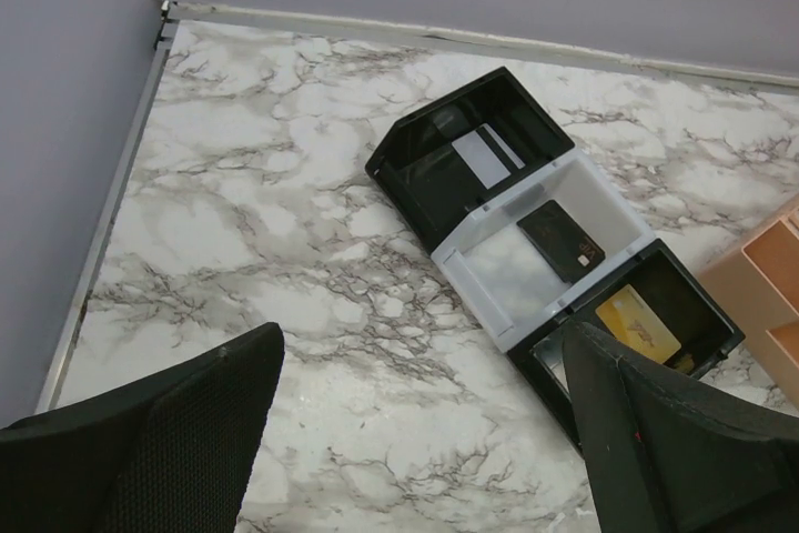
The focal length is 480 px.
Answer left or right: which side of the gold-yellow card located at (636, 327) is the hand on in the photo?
Left.
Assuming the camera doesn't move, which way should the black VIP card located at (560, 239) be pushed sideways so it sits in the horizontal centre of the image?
Left.
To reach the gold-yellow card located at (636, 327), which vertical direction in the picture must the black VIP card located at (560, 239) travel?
Down.
